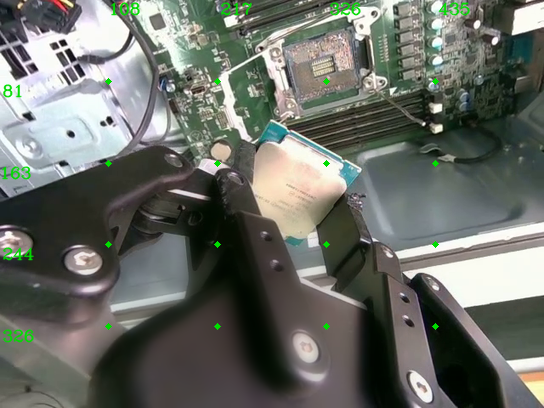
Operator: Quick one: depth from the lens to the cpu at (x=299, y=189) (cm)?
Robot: Around 14.7 centimeters.
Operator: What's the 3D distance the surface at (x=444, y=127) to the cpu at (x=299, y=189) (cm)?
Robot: approx 24.0 centimeters
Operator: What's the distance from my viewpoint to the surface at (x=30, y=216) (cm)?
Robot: About 6.3 centimeters from the camera.
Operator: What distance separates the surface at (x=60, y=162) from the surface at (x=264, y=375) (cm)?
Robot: Estimated: 26.4 centimeters.
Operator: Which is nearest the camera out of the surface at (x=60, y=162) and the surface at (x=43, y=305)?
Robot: The closer one is the surface at (x=43, y=305).
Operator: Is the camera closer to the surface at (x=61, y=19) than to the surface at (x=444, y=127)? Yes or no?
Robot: Yes.
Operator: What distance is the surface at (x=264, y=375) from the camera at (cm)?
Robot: It's roughly 6.1 centimeters from the lens.
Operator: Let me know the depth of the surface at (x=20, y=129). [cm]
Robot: Depth: 24.0 centimeters.
